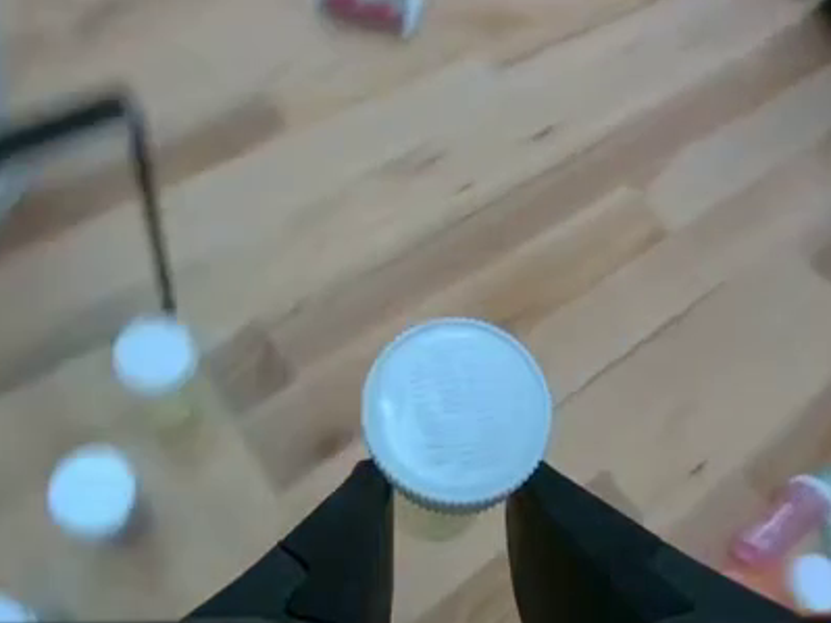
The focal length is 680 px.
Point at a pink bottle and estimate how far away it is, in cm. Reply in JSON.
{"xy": [796, 515], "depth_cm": 37.6}
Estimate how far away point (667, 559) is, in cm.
7.0
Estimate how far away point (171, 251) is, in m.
0.362
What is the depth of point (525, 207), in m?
0.422
